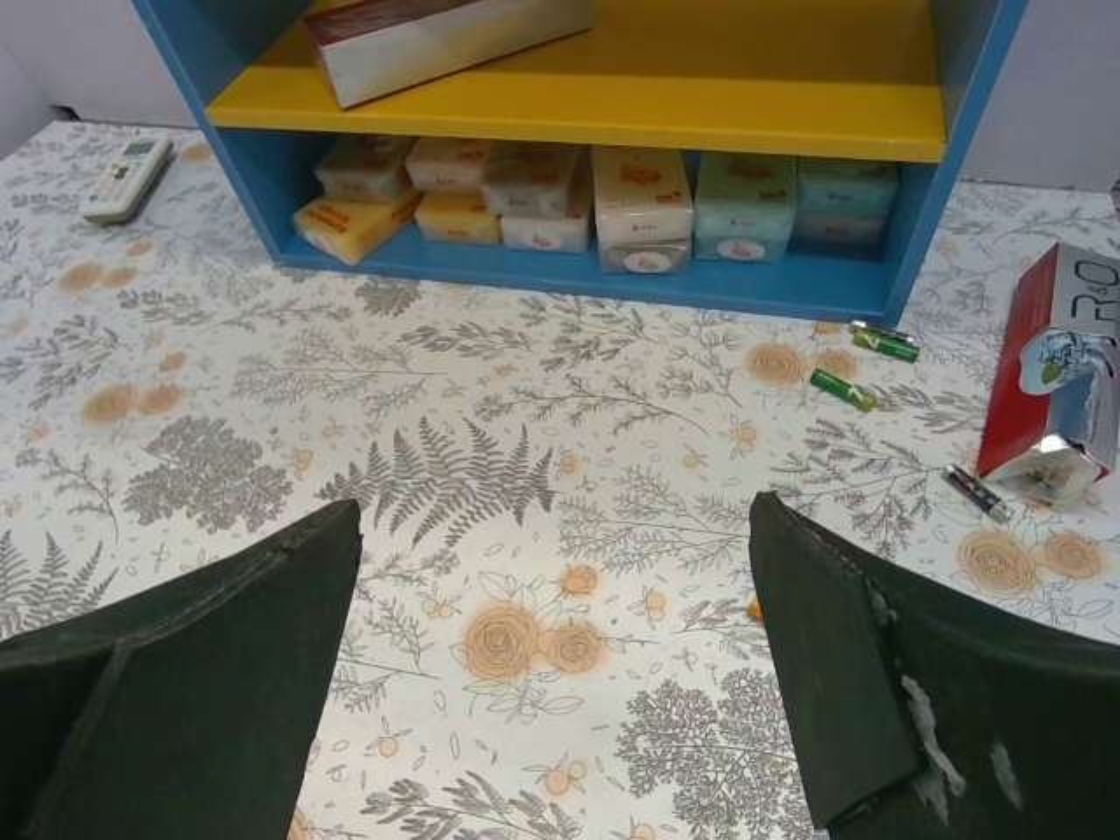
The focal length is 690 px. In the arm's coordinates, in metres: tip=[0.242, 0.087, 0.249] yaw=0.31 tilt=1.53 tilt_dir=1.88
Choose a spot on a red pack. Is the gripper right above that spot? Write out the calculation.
Red pack: at (1047, 445)
Going straight down, the gripper lands at: (608, 762)
Gap right in the picture: about 0.248 m
Gap up in the picture: about 0.143 m
Picture right, in the arm's axes = (cos(yaw), sin(yaw)) = (cos(0.31), sin(0.31)) = (0.952, 0.305)
Picture up, in the arm's axes = (-sin(yaw), cos(yaw)) = (-0.305, 0.952)
Move = gap right * picture right + gap up * picture up = 0.248 * (0.952, 0.305) + 0.143 * (-0.305, 0.952) = (0.192, 0.212) m
Goal = tip + move = (0.242, 0.087) + (0.192, 0.212) = (0.434, 0.299) m
Distance to move = sqrt(0.192^2 + 0.212^2) = 0.286 m
Lined up (within 0.02 m)? 0.286 >= 0.02, so no
